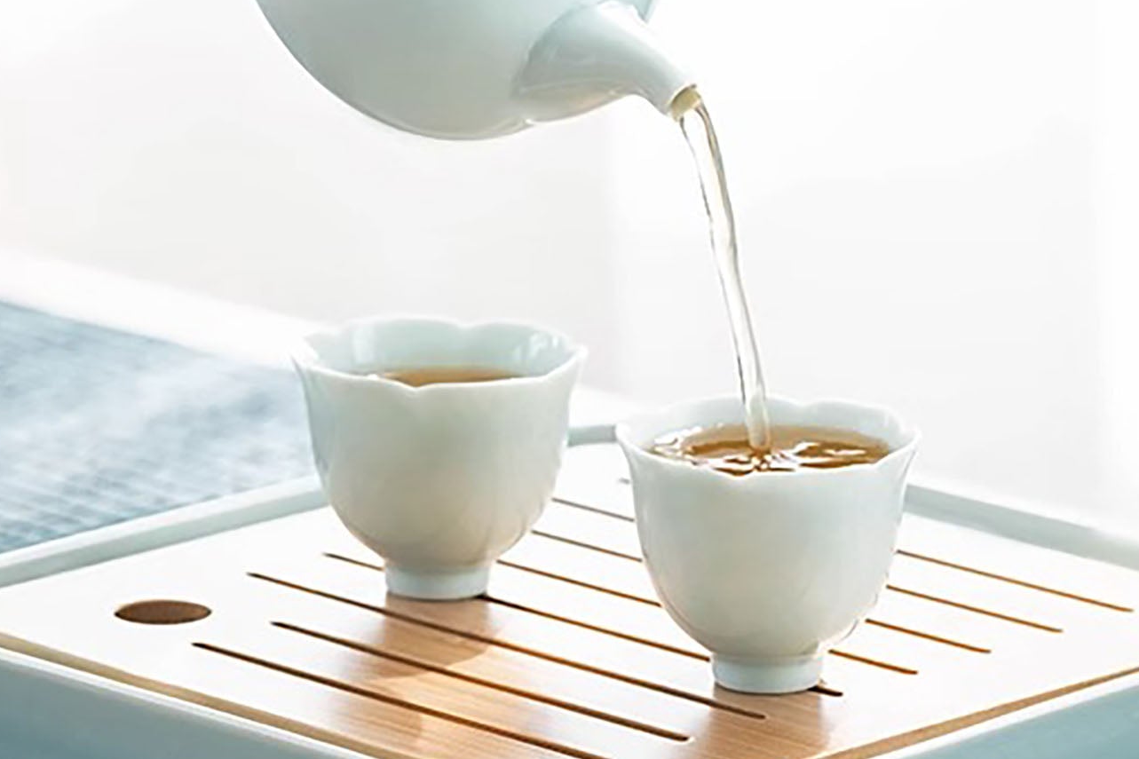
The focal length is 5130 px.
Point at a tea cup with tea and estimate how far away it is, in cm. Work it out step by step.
Location: (766, 528)
Opposite edges: (766, 688), (770, 400)
Apparent size = sqrt((770 - 766)^2 + (688 - 400)^2) = 288 px
True size ≈ 5.8 cm
Depth = focal length * true size / apparent size = 5130 * 5.8 / 288 = 103.3 cm
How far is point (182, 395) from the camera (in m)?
1.34
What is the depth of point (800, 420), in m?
1.08
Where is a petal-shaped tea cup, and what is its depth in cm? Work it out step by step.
Location: (436, 439)
Opposite edges: (418, 315), (461, 596)
Apparent size = sqrt((461 - 418)^2 + (596 - 315)^2) = 284 px
True size ≈ 6.1 cm
Depth = focal length * true size / apparent size = 5130 * 6.1 / 284 = 110.2 cm
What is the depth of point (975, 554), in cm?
114.4
